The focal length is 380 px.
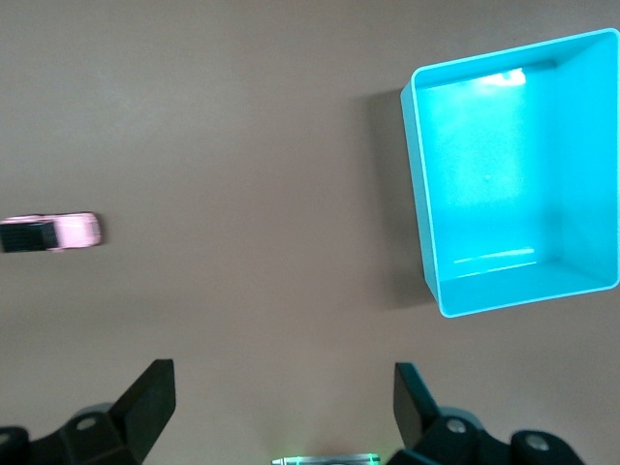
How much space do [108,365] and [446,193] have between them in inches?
24.40

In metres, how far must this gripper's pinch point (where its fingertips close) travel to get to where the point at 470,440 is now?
0.084

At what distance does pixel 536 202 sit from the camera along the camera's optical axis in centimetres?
56.3

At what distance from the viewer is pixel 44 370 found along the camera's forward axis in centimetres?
63.1

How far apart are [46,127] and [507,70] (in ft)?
2.169

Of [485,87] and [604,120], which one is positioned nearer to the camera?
[604,120]

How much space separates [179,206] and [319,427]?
44.7 cm

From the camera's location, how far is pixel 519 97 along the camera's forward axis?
529mm

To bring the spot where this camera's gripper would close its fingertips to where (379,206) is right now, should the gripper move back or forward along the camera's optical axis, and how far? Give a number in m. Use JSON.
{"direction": "forward", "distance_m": 0.404}

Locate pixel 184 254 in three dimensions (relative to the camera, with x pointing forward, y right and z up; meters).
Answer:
(0.584, -0.199, -0.032)

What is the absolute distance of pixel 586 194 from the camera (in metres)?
0.509

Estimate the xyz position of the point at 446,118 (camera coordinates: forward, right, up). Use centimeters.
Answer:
(53.6, 19.2, 16.6)

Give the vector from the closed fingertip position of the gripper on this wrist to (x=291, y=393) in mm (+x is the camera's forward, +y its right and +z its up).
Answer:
(478, -26, -215)

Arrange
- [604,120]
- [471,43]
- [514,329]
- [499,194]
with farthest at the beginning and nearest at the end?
[514,329]
[499,194]
[471,43]
[604,120]

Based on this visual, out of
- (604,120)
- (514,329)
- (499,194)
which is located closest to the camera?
(604,120)

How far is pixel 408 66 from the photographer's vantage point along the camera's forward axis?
522 mm

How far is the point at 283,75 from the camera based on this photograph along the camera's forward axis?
0.524m

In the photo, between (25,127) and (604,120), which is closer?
(604,120)

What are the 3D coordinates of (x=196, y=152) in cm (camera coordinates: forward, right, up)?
(54.9, -17.0, 12.0)

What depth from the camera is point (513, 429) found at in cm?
65.7

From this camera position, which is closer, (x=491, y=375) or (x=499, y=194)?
(x=499, y=194)

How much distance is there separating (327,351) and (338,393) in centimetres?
8.4

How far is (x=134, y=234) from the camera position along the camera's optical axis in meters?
0.577

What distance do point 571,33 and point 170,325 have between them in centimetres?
73.4

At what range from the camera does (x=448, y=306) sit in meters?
0.518

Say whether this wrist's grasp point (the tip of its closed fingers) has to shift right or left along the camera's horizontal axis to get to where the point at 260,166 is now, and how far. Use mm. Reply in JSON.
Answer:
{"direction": "left", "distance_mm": 66}

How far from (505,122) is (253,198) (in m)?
0.383
